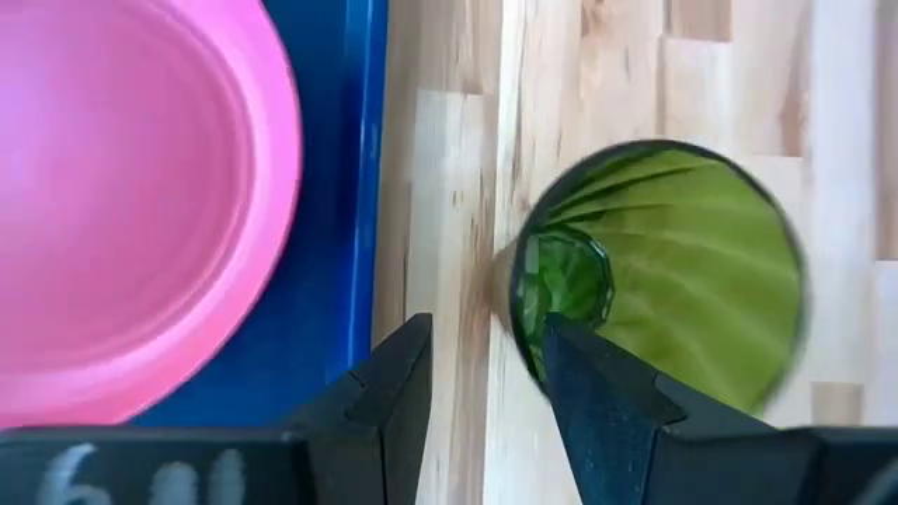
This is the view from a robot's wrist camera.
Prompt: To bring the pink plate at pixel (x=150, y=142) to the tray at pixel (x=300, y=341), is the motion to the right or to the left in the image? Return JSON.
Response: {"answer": "right"}

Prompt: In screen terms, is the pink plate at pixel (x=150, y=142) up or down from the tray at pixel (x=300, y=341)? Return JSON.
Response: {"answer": "up"}

